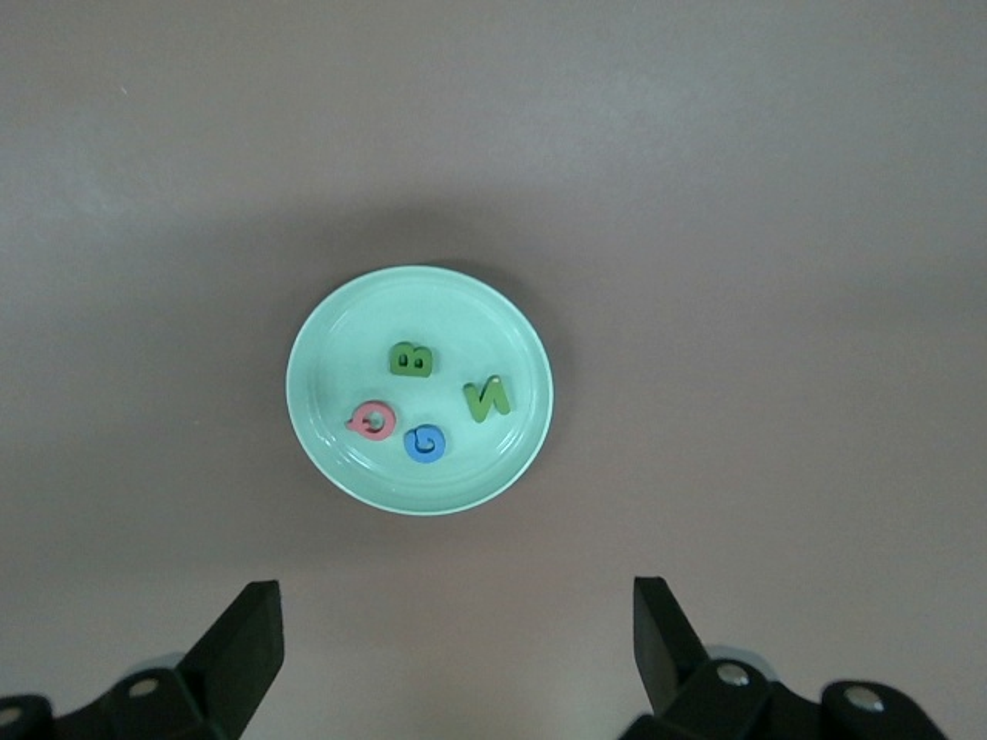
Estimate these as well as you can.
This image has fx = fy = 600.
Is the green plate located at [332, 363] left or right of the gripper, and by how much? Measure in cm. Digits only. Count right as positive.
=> -11.3
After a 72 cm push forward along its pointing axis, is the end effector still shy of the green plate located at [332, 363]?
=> Nope.
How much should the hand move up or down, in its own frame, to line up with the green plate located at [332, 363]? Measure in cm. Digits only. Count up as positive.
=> +3.2
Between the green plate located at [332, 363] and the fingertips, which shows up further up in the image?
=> The green plate located at [332, 363].
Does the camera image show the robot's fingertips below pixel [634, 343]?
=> Yep.
